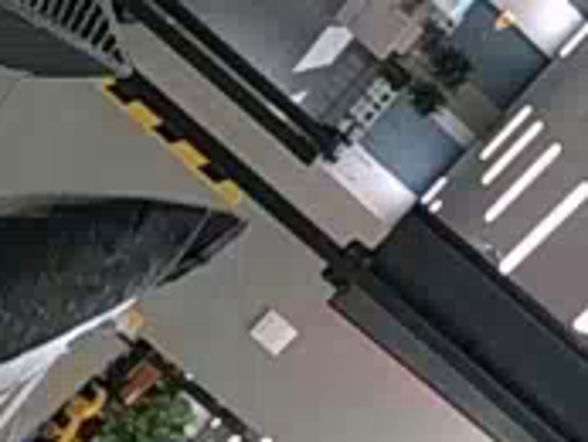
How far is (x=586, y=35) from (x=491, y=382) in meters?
11.538

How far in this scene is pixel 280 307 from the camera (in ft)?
8.144

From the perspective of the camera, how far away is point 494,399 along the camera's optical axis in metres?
1.598

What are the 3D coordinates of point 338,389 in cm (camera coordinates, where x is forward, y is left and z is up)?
(249.2, -15.5, -57.8)

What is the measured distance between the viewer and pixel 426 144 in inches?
488.58

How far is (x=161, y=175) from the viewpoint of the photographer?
248.3 centimetres

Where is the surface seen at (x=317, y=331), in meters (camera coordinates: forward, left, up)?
(2.469, -0.086, -0.373)

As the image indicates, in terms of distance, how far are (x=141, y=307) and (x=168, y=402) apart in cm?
804.1

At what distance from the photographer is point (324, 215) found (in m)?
2.605

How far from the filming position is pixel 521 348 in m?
1.660

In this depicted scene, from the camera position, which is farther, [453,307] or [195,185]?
[195,185]

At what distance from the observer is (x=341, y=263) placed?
1593 mm

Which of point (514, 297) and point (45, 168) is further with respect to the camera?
point (45, 168)

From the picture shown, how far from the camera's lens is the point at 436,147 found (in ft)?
40.654

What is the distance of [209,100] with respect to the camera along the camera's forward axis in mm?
2640

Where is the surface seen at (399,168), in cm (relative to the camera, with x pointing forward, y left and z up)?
(1256.6, -183.1, 89.5)

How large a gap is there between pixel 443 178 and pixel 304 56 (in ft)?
20.952

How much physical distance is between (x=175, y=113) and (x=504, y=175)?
8371 mm

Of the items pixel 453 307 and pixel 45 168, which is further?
pixel 45 168

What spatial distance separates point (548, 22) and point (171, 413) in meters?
8.398

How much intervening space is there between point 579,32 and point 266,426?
10949mm
